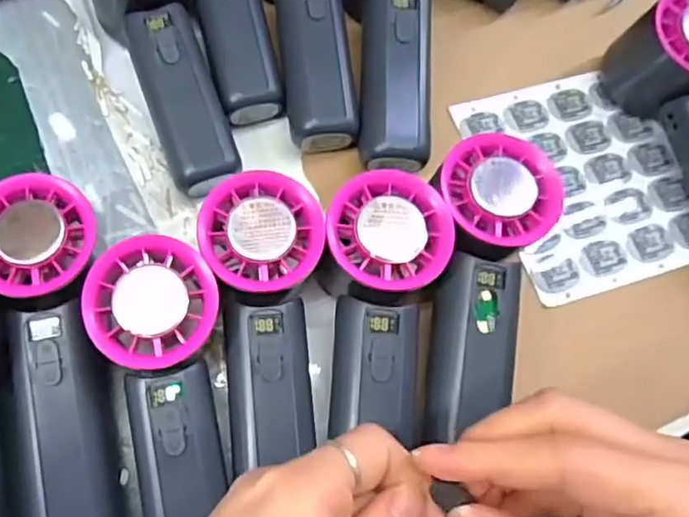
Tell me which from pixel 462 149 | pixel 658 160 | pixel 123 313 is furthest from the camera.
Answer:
pixel 658 160

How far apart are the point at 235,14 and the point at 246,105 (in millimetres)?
52

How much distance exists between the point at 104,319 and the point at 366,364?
0.116m

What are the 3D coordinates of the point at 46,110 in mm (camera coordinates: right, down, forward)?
(-170, -84, 324)

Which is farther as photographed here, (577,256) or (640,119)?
(640,119)

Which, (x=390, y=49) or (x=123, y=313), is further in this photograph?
(x=390, y=49)

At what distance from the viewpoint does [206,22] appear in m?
0.333

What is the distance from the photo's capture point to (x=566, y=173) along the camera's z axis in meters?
0.377

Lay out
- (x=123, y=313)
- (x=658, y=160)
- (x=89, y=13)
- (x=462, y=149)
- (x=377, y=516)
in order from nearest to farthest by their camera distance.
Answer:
1. (x=377, y=516)
2. (x=123, y=313)
3. (x=462, y=149)
4. (x=89, y=13)
5. (x=658, y=160)

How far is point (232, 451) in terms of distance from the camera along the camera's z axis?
0.265 meters

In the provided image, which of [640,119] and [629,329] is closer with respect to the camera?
[629,329]

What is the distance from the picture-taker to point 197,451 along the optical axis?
0.251 meters

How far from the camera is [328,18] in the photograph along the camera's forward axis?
337 mm

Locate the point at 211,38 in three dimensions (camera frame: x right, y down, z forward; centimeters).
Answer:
(-7.5, -12.3, 33.3)

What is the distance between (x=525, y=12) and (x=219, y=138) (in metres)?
0.232

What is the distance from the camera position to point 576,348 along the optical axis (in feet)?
1.127

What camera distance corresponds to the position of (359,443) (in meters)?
0.199

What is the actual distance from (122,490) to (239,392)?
0.073 metres

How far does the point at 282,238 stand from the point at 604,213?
0.197 metres

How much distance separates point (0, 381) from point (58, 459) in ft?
0.147

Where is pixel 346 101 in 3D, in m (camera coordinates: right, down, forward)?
(0.000, -0.084, 0.330)

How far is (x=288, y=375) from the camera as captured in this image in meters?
0.268

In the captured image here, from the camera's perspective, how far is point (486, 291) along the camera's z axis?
29.7cm
